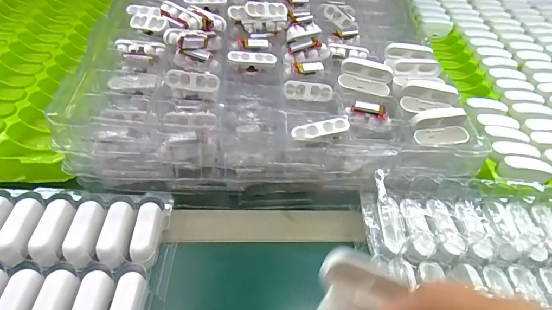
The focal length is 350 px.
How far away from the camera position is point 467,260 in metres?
0.347

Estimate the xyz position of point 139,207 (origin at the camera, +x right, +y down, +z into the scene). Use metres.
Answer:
(-0.141, 0.054, 0.365)

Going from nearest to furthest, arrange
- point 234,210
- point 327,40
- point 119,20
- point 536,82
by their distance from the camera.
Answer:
point 234,210 → point 119,20 → point 327,40 → point 536,82

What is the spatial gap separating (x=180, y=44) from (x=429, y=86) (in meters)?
0.306

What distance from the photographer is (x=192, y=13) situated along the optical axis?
0.460 meters

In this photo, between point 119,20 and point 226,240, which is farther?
point 119,20

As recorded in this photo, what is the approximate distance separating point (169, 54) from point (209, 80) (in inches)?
2.70

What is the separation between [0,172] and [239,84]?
0.288m

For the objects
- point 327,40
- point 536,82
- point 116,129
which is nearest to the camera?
point 116,129

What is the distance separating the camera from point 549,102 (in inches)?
21.96

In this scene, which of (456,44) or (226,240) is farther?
(456,44)

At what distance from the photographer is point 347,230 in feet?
1.343

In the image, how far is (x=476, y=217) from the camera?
1.246 ft

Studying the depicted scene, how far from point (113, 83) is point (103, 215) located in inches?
6.58

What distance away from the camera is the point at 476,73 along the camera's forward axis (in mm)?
613

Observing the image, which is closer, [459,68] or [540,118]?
[540,118]

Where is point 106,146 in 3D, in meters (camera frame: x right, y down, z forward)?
(-0.179, -0.009, 0.372)

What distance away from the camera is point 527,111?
0.539m

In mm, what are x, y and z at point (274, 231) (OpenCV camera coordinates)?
(-2, 89, 410)

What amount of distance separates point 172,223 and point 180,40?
216 mm

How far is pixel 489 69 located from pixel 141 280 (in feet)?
2.022

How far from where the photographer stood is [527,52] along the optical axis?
64.8cm

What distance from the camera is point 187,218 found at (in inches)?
15.42
